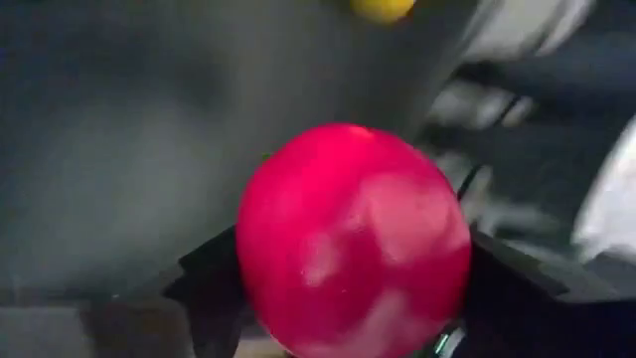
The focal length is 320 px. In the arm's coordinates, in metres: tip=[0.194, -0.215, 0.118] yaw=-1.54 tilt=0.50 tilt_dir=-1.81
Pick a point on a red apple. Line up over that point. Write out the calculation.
Red apple: at (353, 239)
Where the gripper would land: (242, 130)
Offset right in the picture: about -0.021 m, ignoring height (the point only appears right of the landing spot because of the viewpoint)
Offset up in the picture: about 0.029 m, ignoring height (the point only appears below the landing spot because of the viewpoint)
Picture right, in the arm's axes = (cos(yaw), sin(yaw)) = (cos(-1.54), sin(-1.54)) = (0.031, -1.000)
Picture up, in the arm's axes = (-sin(yaw), cos(yaw)) = (1.000, 0.031)
Move = offset right * picture right + offset up * picture up = -0.021 * (0.031, -1.000) + 0.029 * (1.000, 0.031) = (0.028, 0.022) m
New position = tip + move = (0.194, -0.215) + (0.028, 0.022) = (0.222, -0.193) m
Length of the move = sqrt(0.028^2 + 0.022^2) = 0.036 m
Already lined up (within 0.02 m)? 0.036 >= 0.02, so no
